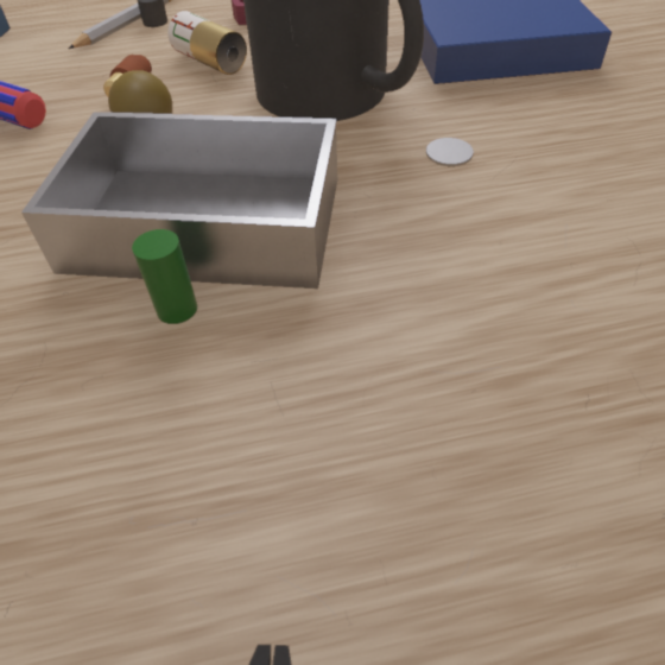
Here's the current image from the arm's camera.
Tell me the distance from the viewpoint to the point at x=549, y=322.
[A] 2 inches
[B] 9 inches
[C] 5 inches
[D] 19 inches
[B] 9 inches
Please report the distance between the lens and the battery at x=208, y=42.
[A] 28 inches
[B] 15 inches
[B] 15 inches
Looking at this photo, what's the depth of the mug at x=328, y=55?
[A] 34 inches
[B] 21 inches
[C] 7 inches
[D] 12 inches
[D] 12 inches
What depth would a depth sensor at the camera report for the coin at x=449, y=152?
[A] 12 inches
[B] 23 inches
[A] 12 inches
